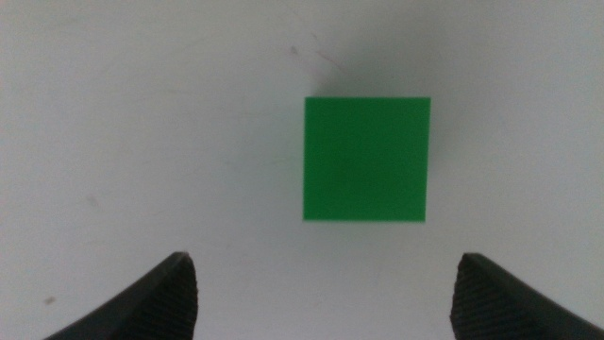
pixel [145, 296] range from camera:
8.9 centimetres.
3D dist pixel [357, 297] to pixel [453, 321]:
10.8 centimetres.
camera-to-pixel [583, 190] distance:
21.2 centimetres.
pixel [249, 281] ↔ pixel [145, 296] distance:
13.8 centimetres.
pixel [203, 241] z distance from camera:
22.2 centimetres.
